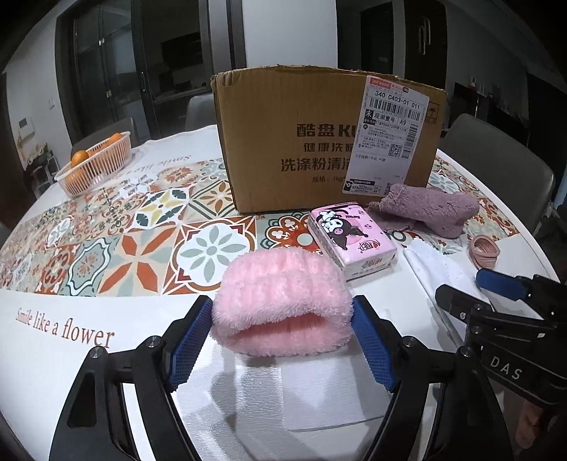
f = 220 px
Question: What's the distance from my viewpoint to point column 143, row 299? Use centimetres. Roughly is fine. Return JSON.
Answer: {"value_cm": 16}

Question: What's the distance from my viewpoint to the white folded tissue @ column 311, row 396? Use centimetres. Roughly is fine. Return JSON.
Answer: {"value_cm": 11}

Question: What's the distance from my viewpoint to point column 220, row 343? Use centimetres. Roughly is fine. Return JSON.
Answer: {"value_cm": 12}

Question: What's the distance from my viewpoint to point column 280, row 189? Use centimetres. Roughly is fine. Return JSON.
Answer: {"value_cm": 21}

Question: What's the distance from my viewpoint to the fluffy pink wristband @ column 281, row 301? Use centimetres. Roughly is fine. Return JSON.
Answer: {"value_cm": 10}

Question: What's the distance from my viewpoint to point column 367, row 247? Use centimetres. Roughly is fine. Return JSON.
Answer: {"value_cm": 16}

